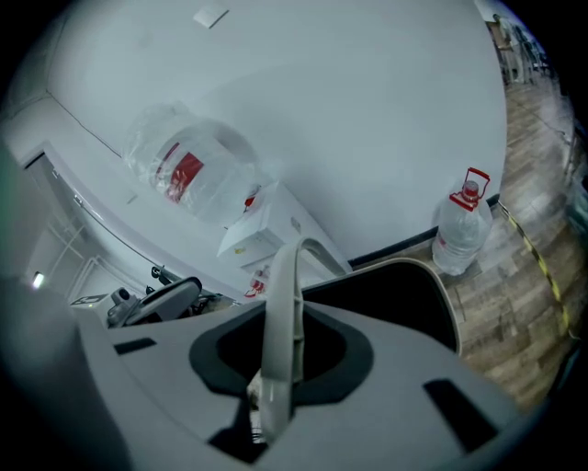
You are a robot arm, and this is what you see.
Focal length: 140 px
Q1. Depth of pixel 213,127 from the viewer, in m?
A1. I'd estimate 0.379m.

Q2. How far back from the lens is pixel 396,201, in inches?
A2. Its depth is about 21.2in.

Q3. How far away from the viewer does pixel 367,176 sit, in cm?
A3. Close to 47.7cm.

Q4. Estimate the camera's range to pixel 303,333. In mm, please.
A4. Looks like 84mm.

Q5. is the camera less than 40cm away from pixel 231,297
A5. No

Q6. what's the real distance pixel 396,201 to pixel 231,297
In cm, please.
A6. My estimate is 115.2cm.

